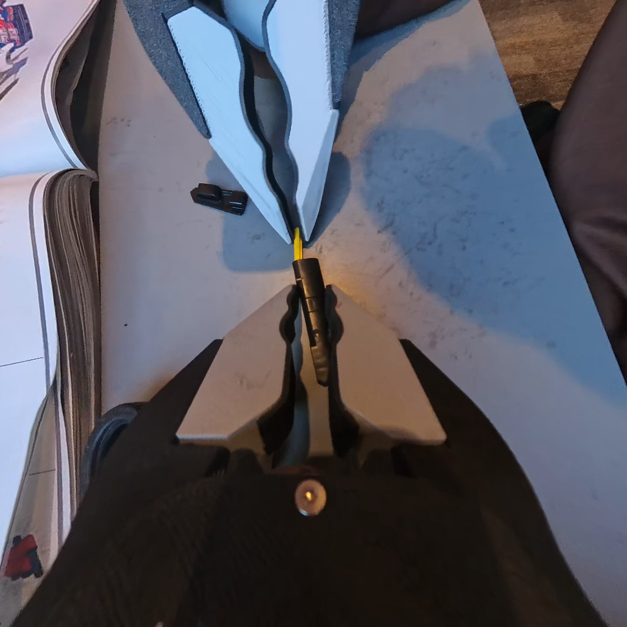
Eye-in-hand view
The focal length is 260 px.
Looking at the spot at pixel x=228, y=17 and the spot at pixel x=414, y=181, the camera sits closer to the spot at pixel x=228, y=17.
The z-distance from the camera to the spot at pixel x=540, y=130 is 9.5 in.
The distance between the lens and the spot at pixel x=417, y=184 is 6.6 in.
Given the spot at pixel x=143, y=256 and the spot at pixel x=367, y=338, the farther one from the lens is the spot at pixel x=143, y=256.
